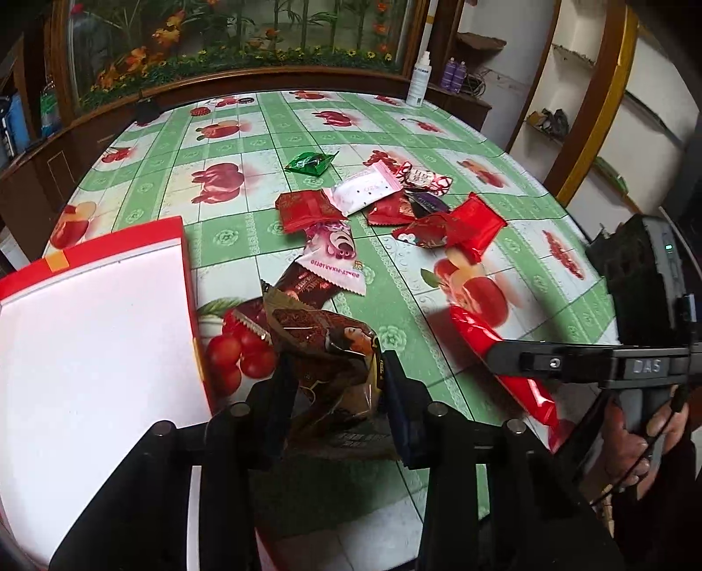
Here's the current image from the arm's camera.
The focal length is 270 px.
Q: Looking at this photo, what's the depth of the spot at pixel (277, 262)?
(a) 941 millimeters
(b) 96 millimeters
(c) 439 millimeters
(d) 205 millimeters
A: (d)
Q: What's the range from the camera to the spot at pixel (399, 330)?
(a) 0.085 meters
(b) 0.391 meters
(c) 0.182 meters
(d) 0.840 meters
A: (c)
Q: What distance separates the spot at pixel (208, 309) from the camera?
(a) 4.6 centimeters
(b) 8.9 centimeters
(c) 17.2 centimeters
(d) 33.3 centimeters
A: (c)
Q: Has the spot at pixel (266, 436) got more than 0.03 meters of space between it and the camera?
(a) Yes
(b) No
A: (a)
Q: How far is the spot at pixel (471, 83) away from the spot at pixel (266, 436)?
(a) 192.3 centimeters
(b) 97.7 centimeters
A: (a)
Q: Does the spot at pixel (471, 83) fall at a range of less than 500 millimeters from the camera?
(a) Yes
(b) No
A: (b)
